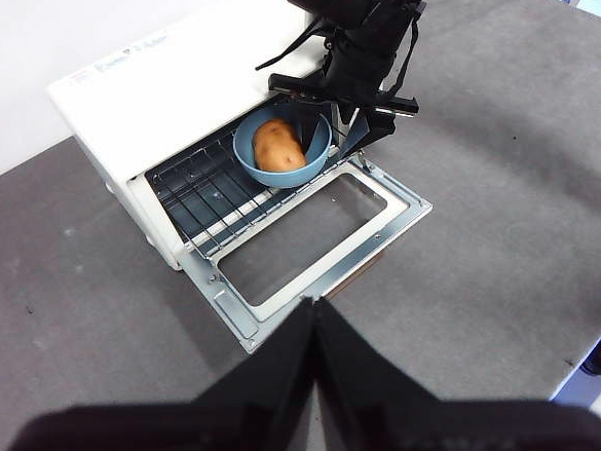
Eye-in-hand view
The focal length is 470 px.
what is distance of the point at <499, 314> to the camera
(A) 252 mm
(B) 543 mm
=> (B)
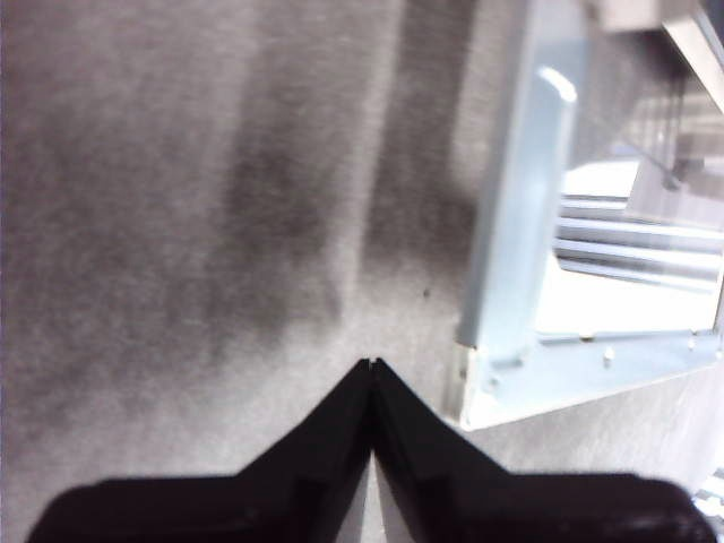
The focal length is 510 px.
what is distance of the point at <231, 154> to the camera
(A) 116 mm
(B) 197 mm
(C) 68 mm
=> (A)
